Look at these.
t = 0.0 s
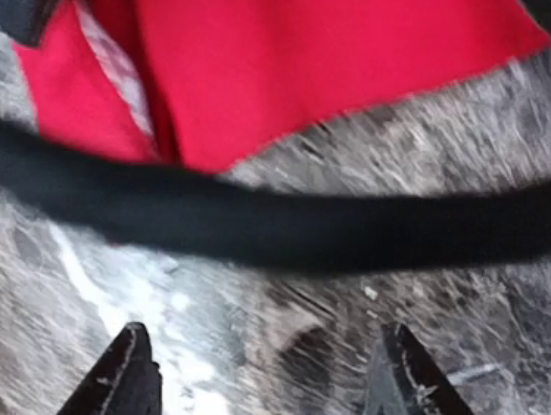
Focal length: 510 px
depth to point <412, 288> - 132 millimetres
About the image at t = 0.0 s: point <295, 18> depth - 119 millimetres
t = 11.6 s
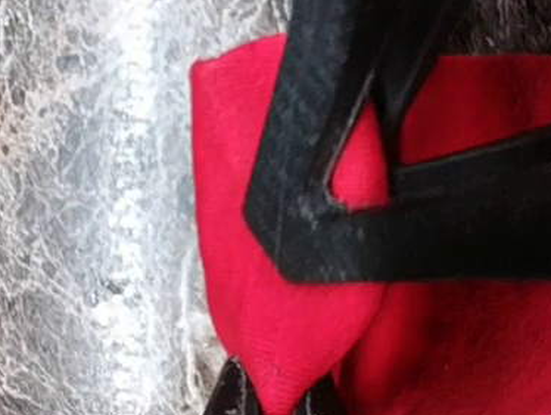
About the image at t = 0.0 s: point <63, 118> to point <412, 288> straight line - 99 millimetres
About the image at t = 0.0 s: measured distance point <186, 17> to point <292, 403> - 109 millimetres
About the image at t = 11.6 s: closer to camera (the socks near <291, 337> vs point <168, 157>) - the socks near <291, 337>
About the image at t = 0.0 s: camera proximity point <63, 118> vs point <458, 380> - point <63, 118>
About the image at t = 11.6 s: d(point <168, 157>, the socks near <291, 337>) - 44 millimetres
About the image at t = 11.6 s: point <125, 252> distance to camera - 99 millimetres
